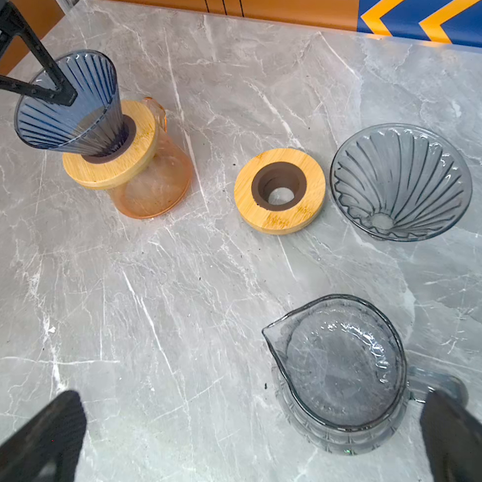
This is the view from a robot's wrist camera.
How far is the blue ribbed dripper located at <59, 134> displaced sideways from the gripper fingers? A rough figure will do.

Left: 0.18 meters.

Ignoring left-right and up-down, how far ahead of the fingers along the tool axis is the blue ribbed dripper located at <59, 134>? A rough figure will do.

0.25 meters.

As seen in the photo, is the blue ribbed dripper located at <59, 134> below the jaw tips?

No.

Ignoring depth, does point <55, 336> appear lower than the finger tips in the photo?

No.

